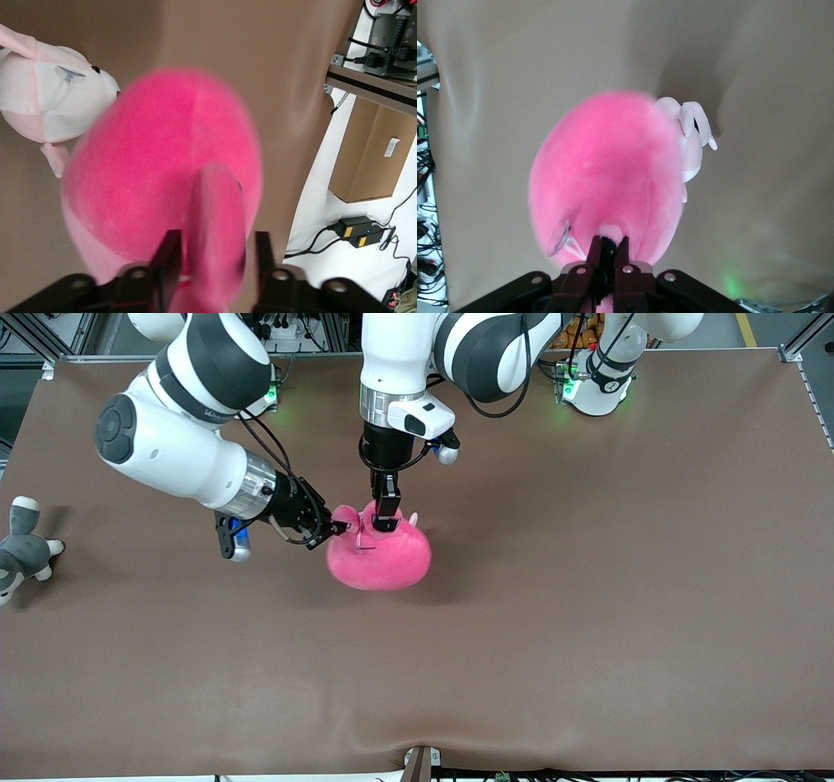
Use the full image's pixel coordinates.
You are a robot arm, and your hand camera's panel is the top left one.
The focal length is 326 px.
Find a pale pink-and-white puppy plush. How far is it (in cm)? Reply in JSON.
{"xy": [39, 90], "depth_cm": 29.2}
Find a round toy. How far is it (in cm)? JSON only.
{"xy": [153, 163], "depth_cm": 18.7}
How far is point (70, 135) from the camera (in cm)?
33.4
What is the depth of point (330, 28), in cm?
61.0
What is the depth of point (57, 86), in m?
0.299
